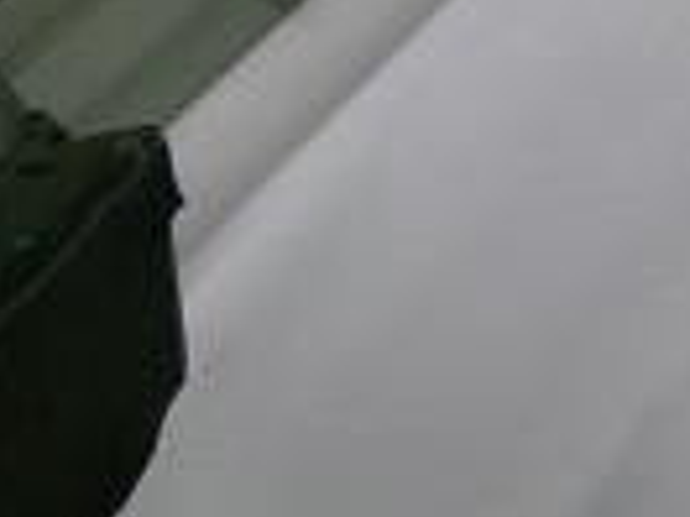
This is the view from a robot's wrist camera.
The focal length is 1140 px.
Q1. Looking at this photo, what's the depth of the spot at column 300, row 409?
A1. Estimated at 15.9 cm.

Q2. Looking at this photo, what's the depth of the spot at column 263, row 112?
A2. Estimated at 18.5 cm.

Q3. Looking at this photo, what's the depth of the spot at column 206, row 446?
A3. Estimated at 15.9 cm.

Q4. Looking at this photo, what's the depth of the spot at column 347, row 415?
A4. Estimated at 15.7 cm.

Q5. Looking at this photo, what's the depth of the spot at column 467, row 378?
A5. Estimated at 15.5 cm.

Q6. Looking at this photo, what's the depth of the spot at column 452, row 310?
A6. Estimated at 16.1 cm.

